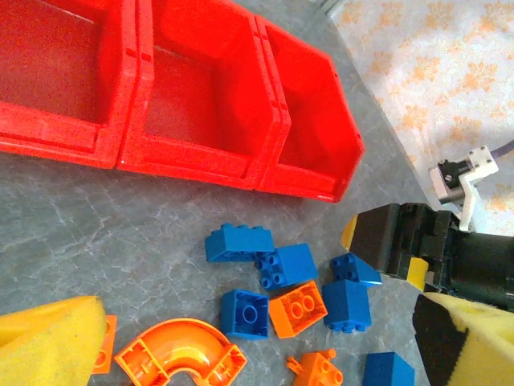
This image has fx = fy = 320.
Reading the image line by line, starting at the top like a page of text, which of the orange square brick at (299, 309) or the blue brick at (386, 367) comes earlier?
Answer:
The orange square brick
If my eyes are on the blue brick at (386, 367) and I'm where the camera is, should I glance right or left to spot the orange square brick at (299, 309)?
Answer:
Left
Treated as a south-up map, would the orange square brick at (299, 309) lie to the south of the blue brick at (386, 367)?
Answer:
Yes
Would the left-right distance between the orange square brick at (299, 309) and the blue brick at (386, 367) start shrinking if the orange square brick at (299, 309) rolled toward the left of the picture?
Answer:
No
